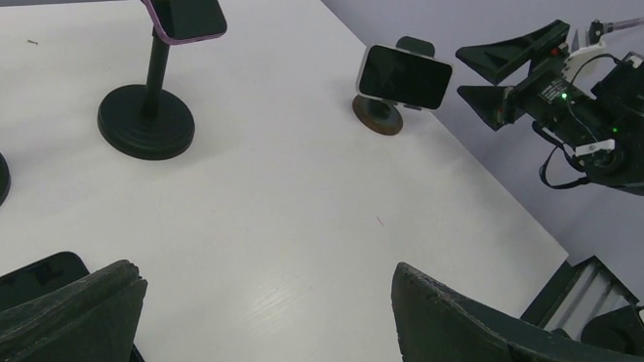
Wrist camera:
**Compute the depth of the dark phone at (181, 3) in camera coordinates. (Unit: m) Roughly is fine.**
It's roughly 0.34 metres from the lens.

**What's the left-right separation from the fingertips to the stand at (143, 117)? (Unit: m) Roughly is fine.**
Approximately 0.16 metres left.

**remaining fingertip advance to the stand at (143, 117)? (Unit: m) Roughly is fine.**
Around 0.32 metres forward.

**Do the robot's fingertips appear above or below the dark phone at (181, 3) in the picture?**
The robot's fingertips appear below the dark phone at (181, 3) in the picture.

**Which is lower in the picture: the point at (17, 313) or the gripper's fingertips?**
The point at (17, 313) is lower in the picture.

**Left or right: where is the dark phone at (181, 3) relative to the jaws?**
My answer: left.

